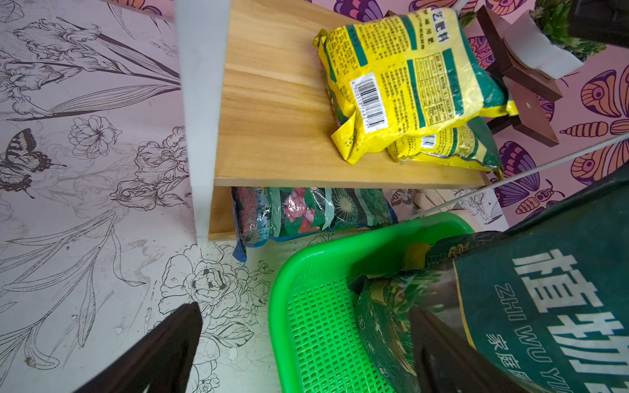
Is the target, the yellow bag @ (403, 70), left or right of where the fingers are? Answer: right
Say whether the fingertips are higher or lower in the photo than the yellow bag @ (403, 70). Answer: The fingertips are lower in the photo.
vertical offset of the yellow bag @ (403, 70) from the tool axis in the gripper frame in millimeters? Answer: 90 millimeters up in the tool frame.
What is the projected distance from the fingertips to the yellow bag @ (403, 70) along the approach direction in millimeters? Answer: That'd be 114 millimeters.
